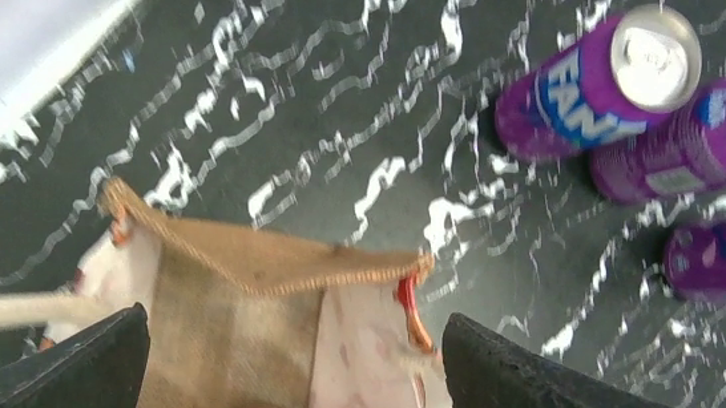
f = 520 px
| gripper opening for the beverage at (620, 80) | 2.4 inches. |
| the purple can at (700, 249)/the beverage at (620, 80) closer to camera | The beverage. |
